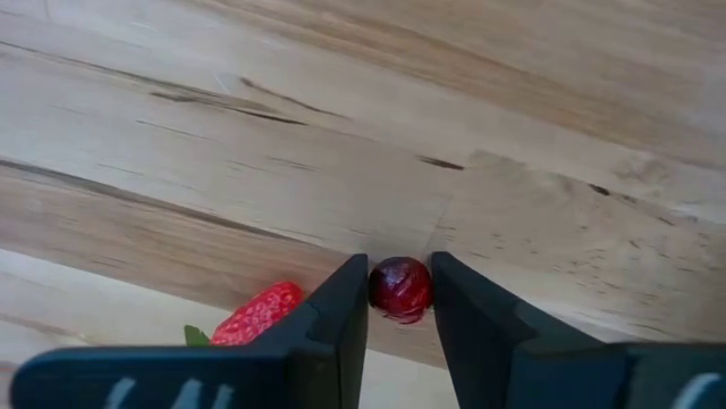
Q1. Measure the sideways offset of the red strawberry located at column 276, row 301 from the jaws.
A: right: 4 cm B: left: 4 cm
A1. B

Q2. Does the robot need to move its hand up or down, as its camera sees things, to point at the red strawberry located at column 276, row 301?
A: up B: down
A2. B

